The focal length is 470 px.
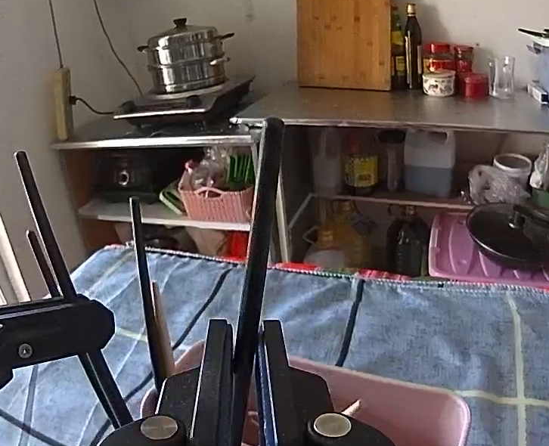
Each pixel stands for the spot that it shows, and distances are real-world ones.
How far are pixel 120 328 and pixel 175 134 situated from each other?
0.825m

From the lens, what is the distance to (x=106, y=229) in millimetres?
1599

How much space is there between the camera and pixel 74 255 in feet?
4.983

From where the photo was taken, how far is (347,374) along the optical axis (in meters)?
0.215

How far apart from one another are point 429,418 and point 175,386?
0.148 metres

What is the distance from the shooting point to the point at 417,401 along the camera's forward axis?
199 mm

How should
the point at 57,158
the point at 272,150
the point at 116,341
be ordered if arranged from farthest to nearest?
the point at 57,158 → the point at 116,341 → the point at 272,150

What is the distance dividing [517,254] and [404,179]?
0.470 metres

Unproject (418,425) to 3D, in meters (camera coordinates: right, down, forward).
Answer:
(0.070, 0.096, 0.199)

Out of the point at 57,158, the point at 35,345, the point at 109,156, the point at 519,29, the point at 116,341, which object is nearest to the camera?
the point at 35,345

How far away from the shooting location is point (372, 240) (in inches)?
62.47

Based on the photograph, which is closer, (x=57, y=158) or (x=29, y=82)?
(x=29, y=82)

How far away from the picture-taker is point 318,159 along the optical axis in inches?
57.58

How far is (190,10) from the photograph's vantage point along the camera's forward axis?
1.527 m

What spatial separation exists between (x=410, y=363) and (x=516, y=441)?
125 mm

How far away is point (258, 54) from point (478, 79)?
73.6 centimetres

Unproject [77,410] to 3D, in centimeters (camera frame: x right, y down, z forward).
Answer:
(-17.2, 16.8, 36.2)

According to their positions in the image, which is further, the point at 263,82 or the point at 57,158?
the point at 263,82

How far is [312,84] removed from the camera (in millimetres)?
1452

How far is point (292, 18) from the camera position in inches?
56.70

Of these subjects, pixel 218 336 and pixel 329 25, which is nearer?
pixel 218 336

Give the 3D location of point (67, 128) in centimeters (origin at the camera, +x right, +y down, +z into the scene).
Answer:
(-65.9, -30.5, 136.7)

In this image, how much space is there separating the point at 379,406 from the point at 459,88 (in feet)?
4.142
